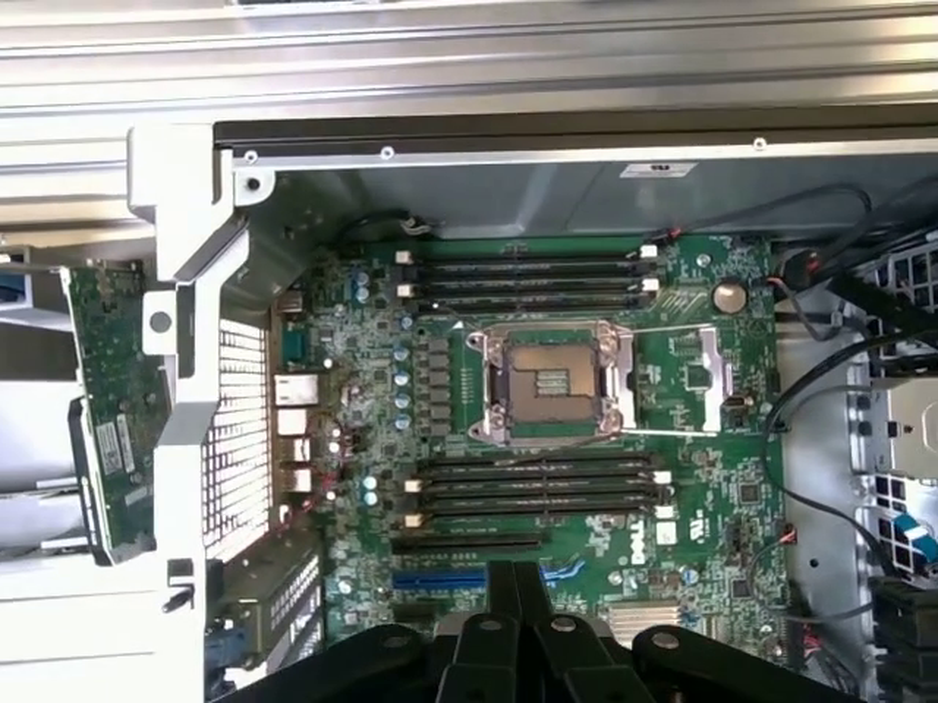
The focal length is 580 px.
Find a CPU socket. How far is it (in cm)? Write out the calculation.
Position in the image: (551, 384)
Edge pixels: (484, 386), (627, 382)
Size in the image = sqrt((627 - 484)^2 + (386 - 382)^2) = 143 px
Actual size: about 8.7 cm
Distance from the camera = focal length * actual size / size in the image = 580 * 8.7 / 143 = 35.3 cm
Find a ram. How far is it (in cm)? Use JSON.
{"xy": [531, 290], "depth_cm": 35.9}
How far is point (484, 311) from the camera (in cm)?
35.8
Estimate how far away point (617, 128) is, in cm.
20.9
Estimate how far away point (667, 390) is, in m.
0.358
